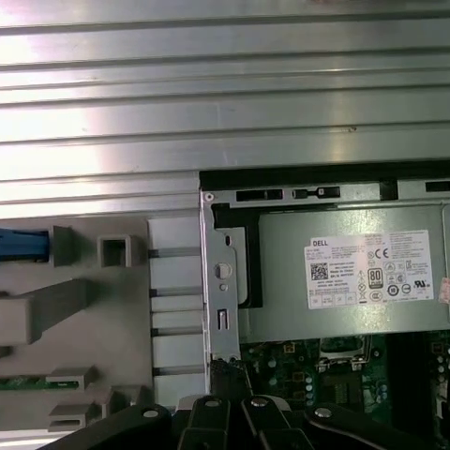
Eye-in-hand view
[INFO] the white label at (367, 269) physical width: 4 cm.
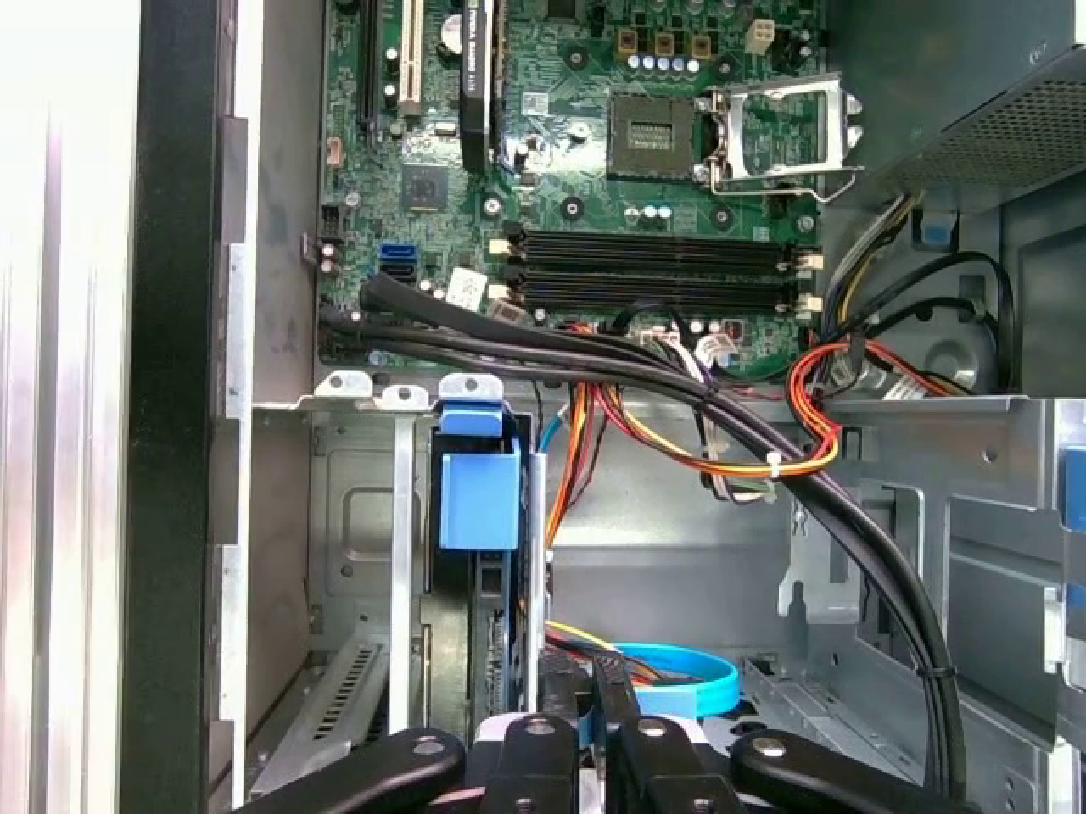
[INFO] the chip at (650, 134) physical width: 4 cm.
